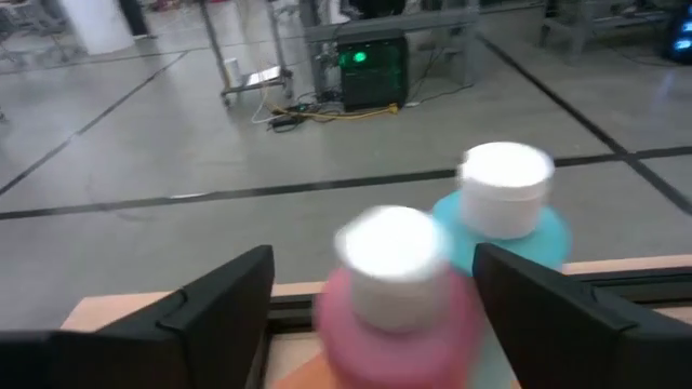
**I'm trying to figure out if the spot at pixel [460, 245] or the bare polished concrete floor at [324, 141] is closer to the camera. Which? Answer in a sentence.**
It's the spot at pixel [460, 245].

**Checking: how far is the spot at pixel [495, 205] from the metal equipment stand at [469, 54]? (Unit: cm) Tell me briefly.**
Around 288 centimetres.

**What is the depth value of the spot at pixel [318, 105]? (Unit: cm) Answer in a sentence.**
Its depth is about 278 centimetres.

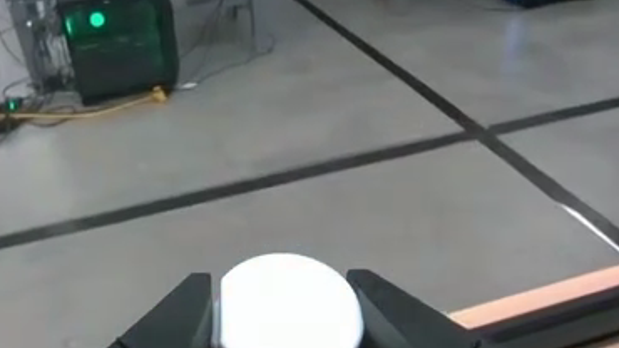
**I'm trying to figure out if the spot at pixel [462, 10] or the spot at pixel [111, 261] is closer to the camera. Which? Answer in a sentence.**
It's the spot at pixel [111, 261].

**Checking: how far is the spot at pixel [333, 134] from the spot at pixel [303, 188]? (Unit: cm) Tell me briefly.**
Around 38 centimetres.

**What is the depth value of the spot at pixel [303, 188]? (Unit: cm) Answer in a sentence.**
Its depth is about 189 centimetres.

